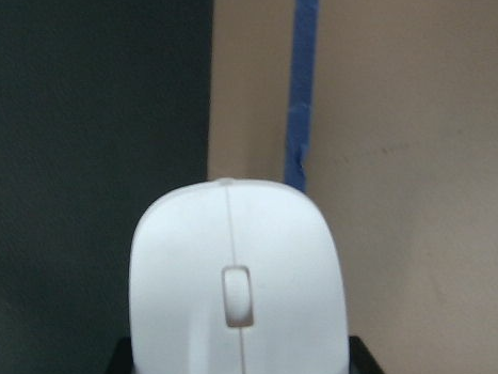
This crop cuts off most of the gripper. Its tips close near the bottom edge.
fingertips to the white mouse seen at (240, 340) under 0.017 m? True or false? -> False.
